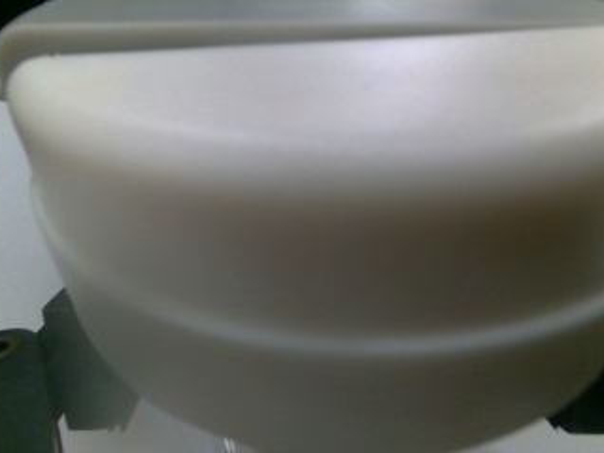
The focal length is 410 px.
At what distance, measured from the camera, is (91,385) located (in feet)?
0.219

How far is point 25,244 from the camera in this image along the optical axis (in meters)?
0.197

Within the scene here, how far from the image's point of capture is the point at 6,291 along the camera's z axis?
0.171m

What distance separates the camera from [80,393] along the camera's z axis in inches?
2.62

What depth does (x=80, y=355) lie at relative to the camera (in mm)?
66

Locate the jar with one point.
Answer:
[335,234]

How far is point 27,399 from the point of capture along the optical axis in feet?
0.169

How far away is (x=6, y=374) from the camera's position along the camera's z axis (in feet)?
0.179

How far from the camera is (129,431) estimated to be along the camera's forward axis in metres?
0.128
